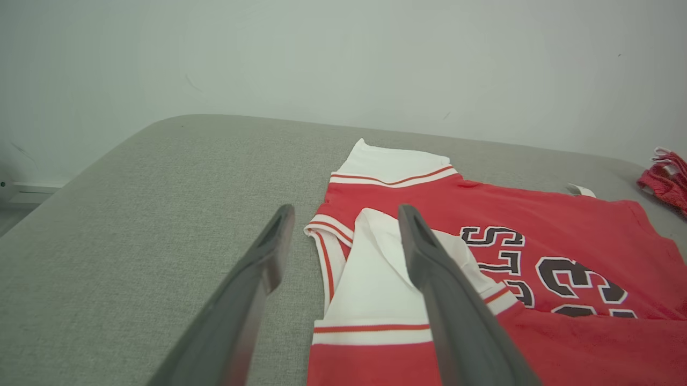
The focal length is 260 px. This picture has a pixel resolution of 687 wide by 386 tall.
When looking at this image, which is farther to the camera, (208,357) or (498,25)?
(498,25)

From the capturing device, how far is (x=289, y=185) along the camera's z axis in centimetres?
28.9

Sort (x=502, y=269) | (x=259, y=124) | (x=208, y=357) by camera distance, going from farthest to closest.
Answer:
(x=259, y=124) > (x=502, y=269) > (x=208, y=357)

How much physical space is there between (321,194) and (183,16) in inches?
18.55

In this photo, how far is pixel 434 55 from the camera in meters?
0.531

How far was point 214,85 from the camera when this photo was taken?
1.748 ft

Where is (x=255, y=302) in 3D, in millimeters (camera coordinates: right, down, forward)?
(-24, 28, 71)

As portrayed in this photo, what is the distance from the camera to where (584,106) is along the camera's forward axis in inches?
24.13

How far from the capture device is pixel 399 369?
158mm

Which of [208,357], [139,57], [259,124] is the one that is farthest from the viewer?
[139,57]

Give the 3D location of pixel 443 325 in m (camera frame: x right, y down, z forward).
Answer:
(0.025, 0.031, 0.063)

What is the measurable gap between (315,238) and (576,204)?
13.20 inches

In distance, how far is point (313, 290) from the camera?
20.2 cm

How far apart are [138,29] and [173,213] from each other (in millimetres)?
463

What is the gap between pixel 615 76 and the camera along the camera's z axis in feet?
1.884

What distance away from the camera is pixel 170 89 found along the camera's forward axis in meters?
0.530

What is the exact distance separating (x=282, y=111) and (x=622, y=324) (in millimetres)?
607

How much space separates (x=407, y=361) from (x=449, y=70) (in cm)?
57.9

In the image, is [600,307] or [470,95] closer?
[600,307]

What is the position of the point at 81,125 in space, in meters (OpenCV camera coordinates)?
(-0.597, -0.175, 0.556)

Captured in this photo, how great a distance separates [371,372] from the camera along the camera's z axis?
15.4 centimetres

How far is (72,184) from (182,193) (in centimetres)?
14.6

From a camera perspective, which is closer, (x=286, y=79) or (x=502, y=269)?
(x=502, y=269)
